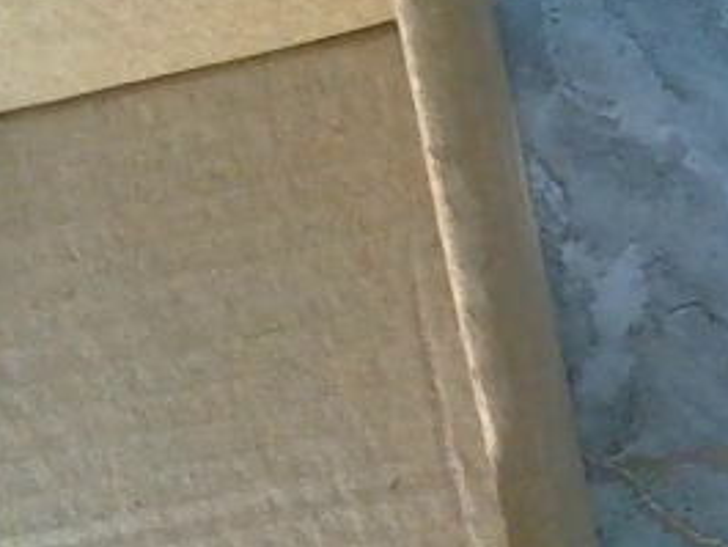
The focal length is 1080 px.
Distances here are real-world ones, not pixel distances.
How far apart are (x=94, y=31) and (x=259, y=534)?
0.053 meters

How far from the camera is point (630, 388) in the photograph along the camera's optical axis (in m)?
0.113

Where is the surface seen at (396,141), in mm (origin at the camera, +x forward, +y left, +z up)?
(115, -4, 14)

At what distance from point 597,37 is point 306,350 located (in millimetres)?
46

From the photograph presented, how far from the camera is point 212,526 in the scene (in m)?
0.118

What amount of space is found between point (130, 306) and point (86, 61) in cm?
2.6

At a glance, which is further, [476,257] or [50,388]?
[50,388]

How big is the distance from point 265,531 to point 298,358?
0.019 metres

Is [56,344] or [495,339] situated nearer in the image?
[495,339]

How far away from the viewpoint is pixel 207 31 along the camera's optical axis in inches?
4.32

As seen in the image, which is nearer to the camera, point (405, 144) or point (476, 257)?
point (476, 257)

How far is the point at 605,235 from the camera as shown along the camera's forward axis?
0.114m

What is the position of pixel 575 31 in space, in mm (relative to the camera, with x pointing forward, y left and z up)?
(116, -23, 27)

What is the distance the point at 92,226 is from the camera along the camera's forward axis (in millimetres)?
123

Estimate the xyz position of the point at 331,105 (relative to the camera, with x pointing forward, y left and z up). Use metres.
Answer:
(0.116, 0.003, 0.018)

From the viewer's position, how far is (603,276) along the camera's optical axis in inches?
4.49

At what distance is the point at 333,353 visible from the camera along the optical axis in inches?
4.55

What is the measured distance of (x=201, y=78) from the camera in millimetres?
120

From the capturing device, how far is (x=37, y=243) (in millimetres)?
125

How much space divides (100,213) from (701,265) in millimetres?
65
